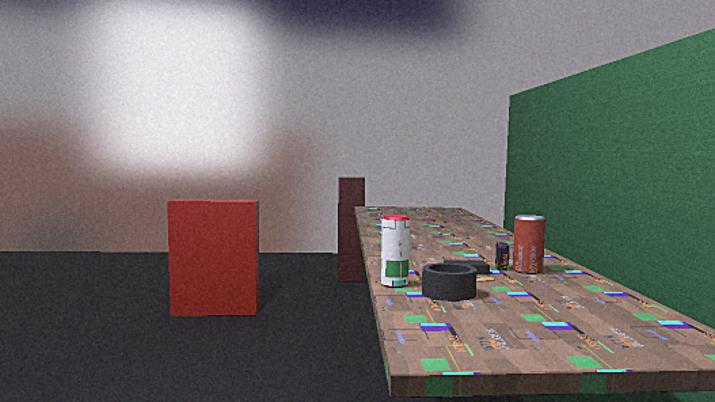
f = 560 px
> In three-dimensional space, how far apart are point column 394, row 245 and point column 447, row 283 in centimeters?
13.3
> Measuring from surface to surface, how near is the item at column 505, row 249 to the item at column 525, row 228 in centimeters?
1.0
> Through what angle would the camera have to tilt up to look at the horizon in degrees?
5
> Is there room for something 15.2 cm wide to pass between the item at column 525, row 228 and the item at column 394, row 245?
yes
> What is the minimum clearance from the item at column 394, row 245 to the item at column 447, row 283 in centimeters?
3.9
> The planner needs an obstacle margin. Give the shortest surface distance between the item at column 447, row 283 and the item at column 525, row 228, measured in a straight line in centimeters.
21.0
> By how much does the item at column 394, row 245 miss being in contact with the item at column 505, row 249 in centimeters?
25.0
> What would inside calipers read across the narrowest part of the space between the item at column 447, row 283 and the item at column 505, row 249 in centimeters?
20.1
